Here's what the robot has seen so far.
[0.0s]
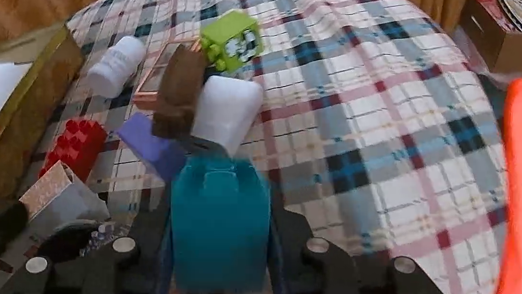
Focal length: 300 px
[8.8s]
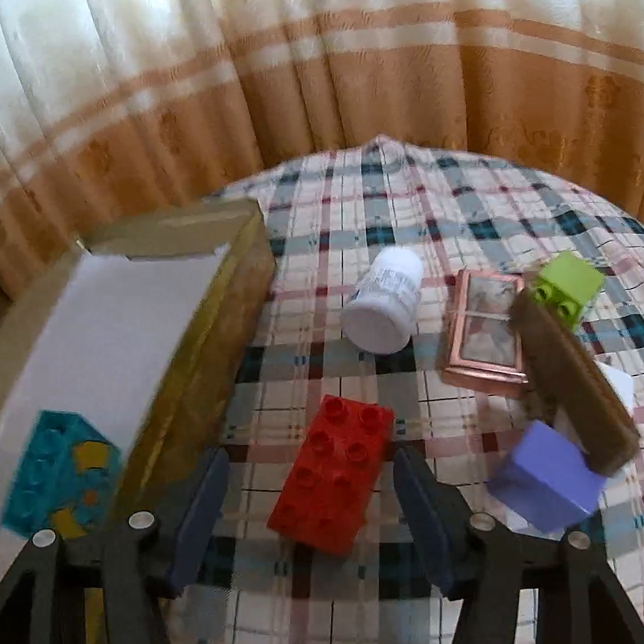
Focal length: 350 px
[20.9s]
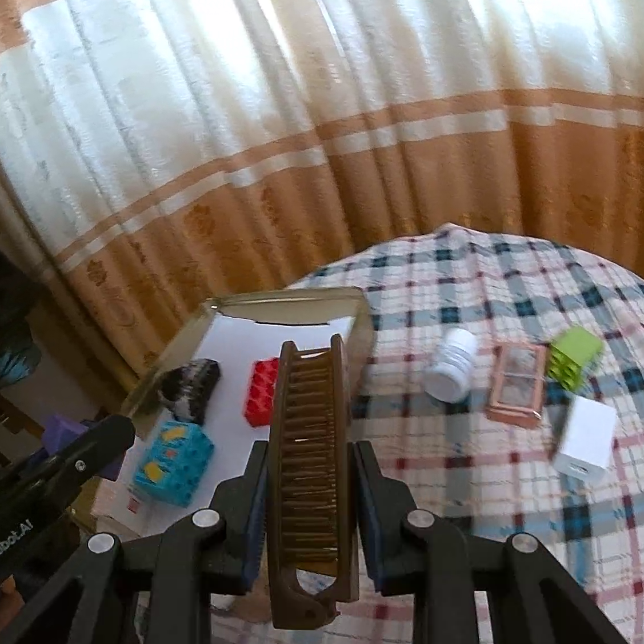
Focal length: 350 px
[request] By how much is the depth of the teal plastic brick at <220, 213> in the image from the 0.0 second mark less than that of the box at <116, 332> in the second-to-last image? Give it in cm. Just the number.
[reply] 13.6
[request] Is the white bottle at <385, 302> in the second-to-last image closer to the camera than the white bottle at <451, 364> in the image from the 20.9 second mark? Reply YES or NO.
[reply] YES
